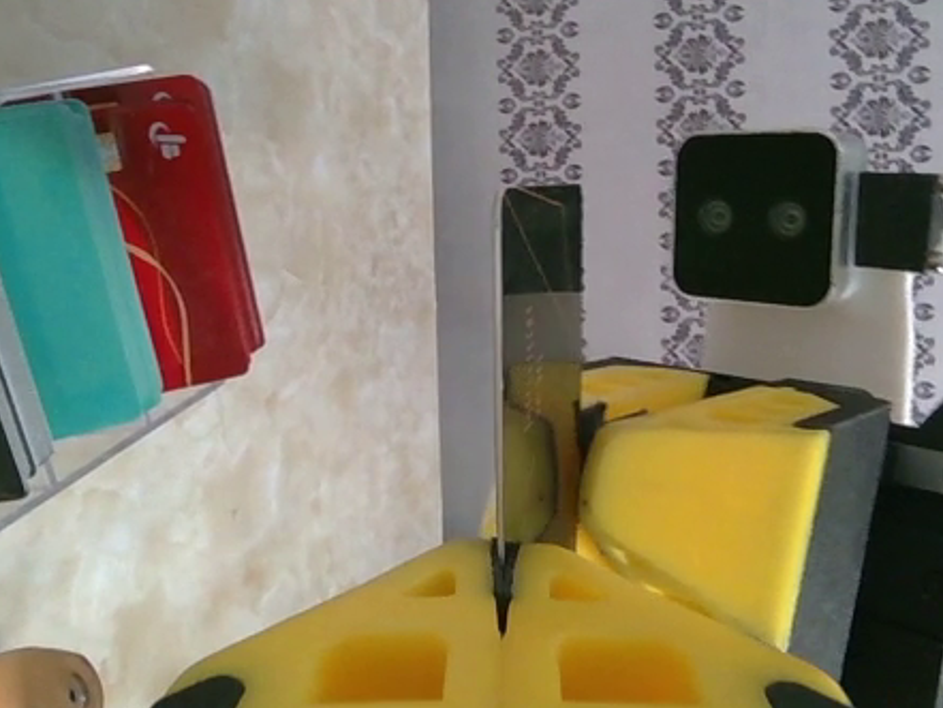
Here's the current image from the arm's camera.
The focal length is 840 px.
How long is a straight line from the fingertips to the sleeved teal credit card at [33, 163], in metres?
0.175 metres away.
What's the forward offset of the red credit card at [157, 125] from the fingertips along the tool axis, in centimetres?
16.4 centimetres in the pointing direction.
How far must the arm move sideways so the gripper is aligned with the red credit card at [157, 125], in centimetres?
Just about 9.9 centimetres left.
